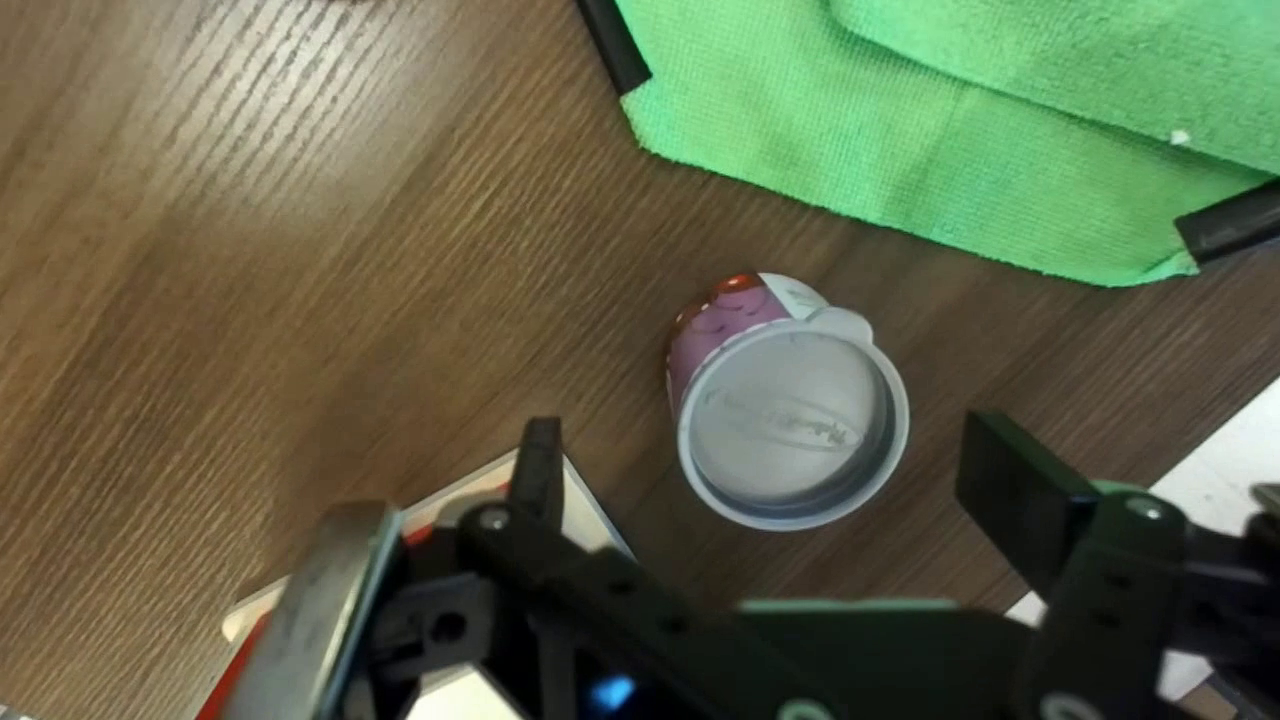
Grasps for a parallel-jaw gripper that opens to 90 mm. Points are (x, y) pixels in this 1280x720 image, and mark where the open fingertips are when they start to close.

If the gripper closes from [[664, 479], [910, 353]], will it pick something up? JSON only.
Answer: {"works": true}

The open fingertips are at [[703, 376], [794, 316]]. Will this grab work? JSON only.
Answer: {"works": false, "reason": "too_narrow"}

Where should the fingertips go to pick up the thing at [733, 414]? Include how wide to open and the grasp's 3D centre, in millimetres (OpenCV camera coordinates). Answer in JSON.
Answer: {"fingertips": [[648, 444], [892, 325]], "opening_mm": 87, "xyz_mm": [41, 8, 236]}

